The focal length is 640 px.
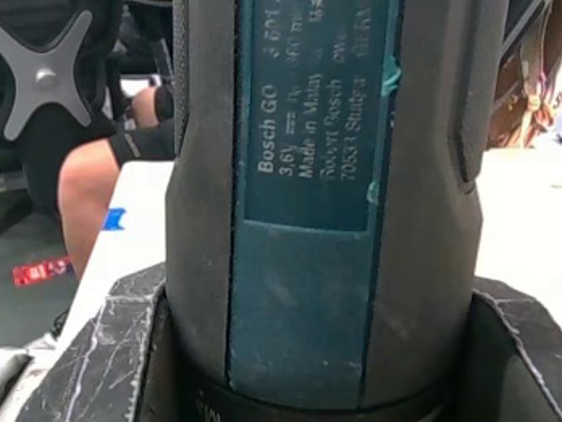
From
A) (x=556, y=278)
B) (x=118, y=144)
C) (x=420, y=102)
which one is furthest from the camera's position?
(x=118, y=144)

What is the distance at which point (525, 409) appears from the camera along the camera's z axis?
65mm

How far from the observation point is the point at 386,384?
0.231 ft

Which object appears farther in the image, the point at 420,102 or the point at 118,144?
the point at 118,144

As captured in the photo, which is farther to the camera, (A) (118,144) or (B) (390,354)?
(A) (118,144)

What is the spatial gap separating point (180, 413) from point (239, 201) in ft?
0.10

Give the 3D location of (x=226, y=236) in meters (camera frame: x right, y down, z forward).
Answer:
(-0.006, 0.003, 0.066)

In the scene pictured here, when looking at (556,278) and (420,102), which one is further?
(556,278)

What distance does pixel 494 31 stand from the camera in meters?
0.06

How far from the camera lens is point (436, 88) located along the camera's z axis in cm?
6.2

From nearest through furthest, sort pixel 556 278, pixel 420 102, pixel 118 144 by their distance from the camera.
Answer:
1. pixel 420 102
2. pixel 556 278
3. pixel 118 144

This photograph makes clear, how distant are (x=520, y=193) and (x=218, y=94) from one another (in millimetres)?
587

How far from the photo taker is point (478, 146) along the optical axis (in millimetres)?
66

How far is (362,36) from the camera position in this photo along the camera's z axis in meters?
0.06

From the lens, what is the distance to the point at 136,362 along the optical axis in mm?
64

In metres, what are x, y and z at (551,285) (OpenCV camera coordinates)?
(0.197, 0.054, 0.465)

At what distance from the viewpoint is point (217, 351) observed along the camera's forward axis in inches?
2.80

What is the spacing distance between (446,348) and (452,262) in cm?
1.2

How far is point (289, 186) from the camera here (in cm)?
6.4

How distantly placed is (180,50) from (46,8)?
1.48 meters

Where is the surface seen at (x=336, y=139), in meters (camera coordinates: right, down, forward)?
(0.005, -0.007, 0.062)
